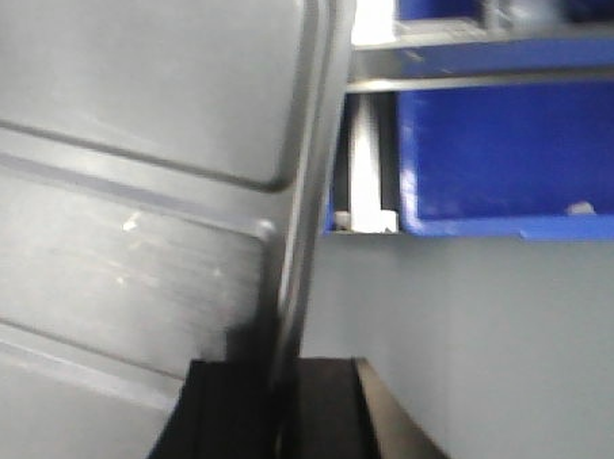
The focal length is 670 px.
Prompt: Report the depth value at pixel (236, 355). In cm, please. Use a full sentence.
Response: In camera coordinates, pixel (236, 355) has a depth of 12.3 centimetres.

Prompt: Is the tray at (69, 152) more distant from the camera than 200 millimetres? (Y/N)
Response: N

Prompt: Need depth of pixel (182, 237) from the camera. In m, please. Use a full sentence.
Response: Measured from the camera, pixel (182, 237) is 0.122 metres away.

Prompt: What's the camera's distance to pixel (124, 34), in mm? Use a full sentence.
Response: Pixel (124, 34) is at a depth of 122 millimetres.

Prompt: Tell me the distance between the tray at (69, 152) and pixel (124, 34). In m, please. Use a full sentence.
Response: The tray at (69, 152) and pixel (124, 34) sit about 0.024 metres from each other.

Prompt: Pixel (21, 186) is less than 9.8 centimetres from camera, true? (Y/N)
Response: N

